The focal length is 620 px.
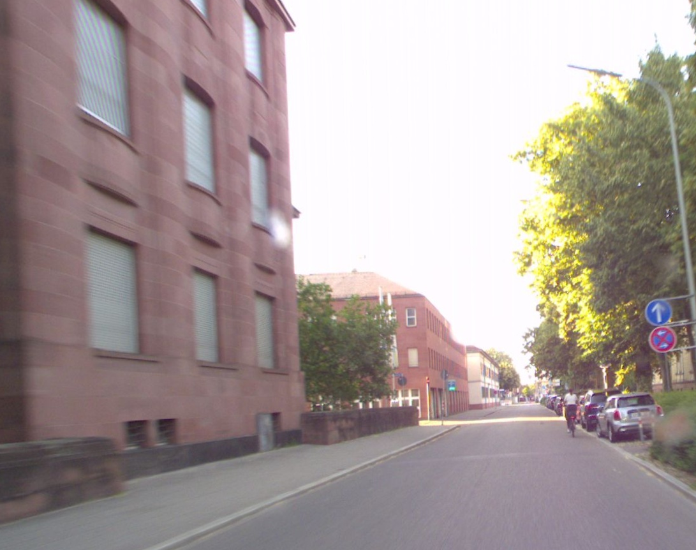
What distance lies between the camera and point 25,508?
30.8 feet

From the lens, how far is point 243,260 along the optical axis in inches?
751

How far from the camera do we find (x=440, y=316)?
55.5m

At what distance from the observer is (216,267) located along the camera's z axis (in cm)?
1795

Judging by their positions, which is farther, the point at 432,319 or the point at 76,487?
the point at 432,319

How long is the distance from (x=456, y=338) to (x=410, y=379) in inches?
911

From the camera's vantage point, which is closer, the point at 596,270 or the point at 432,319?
the point at 596,270

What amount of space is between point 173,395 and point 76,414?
117 inches

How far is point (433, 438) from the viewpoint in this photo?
25.3 m

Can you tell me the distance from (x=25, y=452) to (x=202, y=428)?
6.24 meters

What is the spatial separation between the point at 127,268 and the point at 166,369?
2.18 meters

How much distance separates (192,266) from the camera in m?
16.9

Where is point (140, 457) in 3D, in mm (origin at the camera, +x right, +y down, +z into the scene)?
(-3876, 3602, 13234)

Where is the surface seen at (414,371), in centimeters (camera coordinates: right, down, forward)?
(503, 706, 4644)

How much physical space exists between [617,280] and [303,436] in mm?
12455

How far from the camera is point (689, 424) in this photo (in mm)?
9707

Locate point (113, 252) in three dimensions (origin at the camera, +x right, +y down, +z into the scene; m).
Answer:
(-4.40, -0.28, 14.49)

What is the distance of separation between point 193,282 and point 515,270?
25.4 metres

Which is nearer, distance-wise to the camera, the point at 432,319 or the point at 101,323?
the point at 101,323

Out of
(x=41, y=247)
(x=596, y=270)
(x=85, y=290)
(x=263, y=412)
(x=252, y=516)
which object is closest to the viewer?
(x=252, y=516)

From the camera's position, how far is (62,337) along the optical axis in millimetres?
12104

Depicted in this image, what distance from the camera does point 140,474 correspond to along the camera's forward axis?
518 inches

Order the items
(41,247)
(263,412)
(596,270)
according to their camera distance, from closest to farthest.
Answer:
1. (41,247)
2. (263,412)
3. (596,270)
